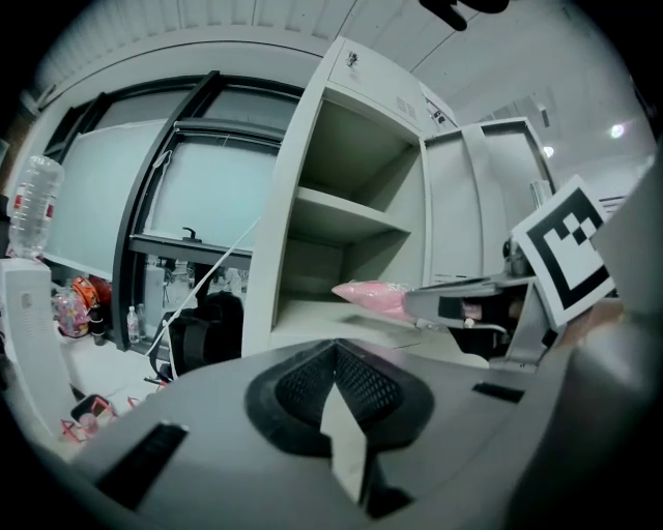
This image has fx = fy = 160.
depth reading for the spot at (405, 337): 23 cm
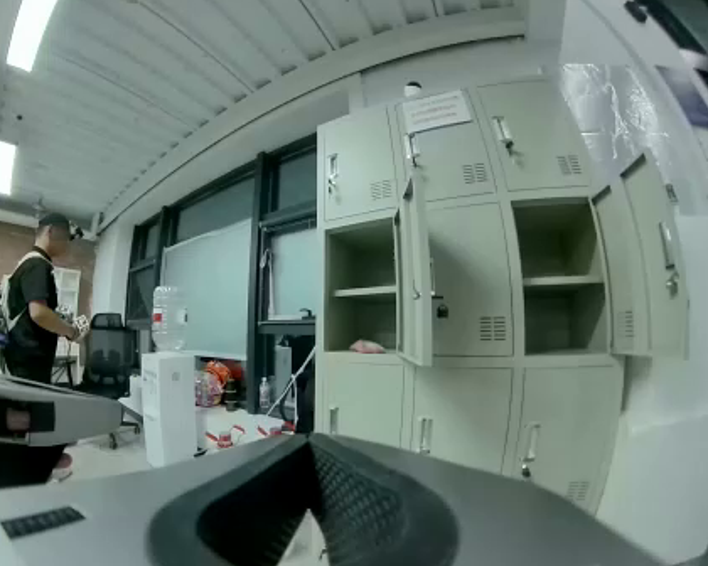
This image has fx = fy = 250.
depth reading for the spot at (459, 140): 75 cm
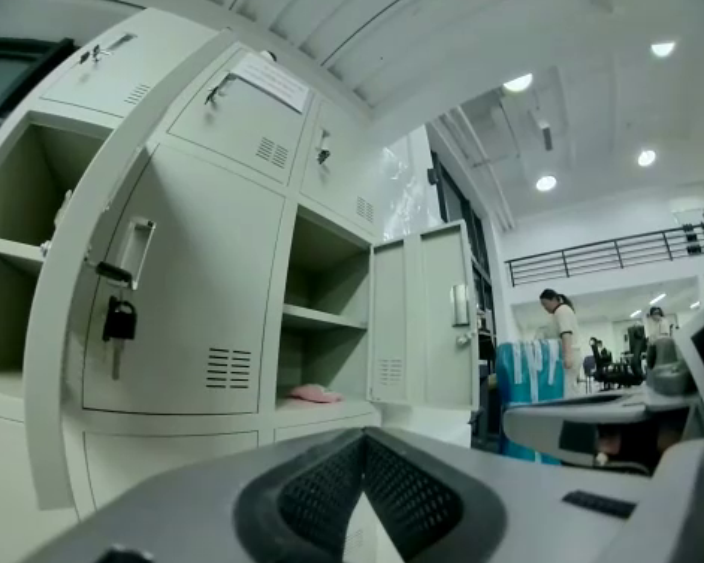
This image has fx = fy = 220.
depth reading for the spot at (489, 291): 410 cm
